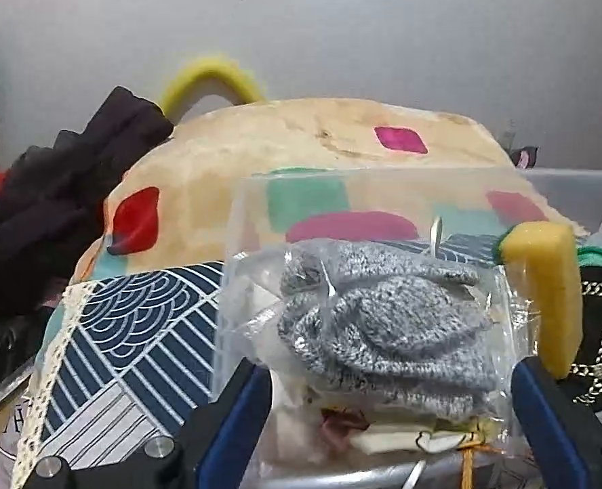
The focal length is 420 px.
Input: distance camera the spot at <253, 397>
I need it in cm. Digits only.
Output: 9.9
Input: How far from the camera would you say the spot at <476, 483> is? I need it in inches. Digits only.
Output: 5.4
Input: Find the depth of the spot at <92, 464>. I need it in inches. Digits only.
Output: 6.7
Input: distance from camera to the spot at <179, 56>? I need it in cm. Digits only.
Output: 133.1
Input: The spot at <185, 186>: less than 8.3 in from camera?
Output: Nope
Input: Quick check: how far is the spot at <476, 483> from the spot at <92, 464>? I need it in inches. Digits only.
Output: 7.1
